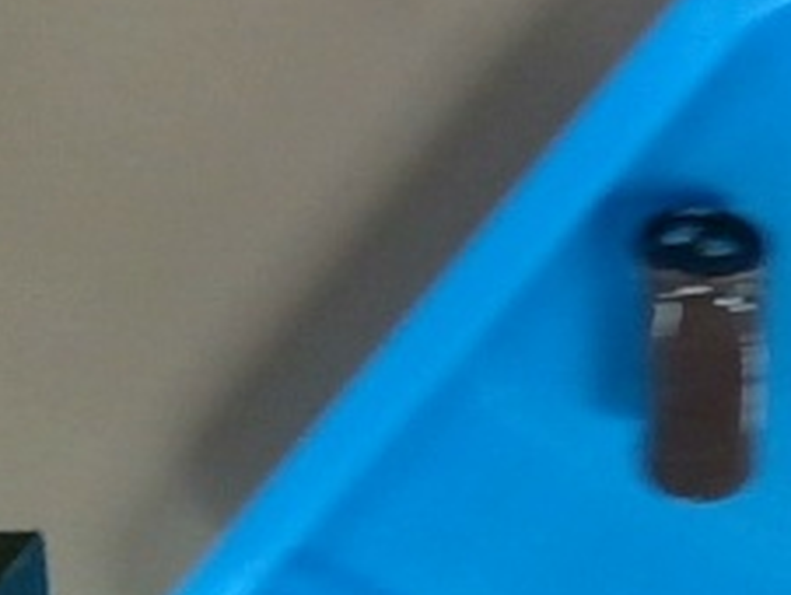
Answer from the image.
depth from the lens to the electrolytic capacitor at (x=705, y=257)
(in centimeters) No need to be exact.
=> Roughly 29 centimeters
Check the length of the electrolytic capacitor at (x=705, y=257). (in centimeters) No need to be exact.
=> Roughly 7 centimeters
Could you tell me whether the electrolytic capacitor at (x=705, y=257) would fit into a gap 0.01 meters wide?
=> Nope
